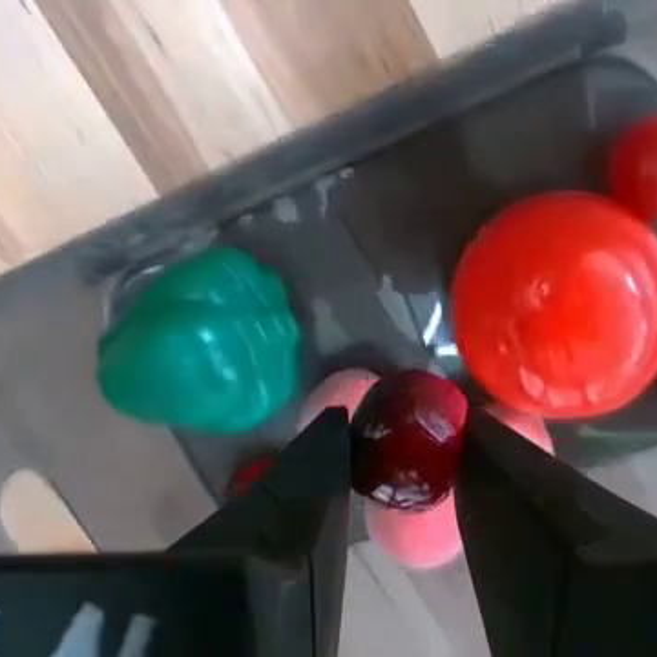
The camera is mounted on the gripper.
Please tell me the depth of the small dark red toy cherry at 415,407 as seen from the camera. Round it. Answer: Approx. 0.09 m
